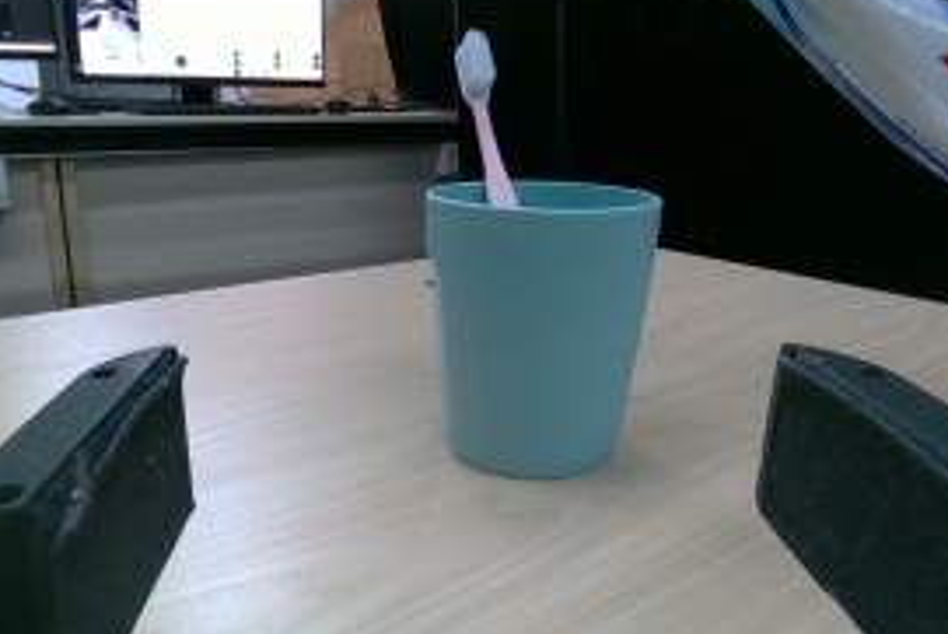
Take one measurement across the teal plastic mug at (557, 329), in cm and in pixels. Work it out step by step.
True size ≈ 7.3 cm
Endpoints: (439, 329), (641, 329)
Size in the image = 641 − 439 = 202 px
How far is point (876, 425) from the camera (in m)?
0.069
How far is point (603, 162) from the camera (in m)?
1.515
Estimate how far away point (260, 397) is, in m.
0.356
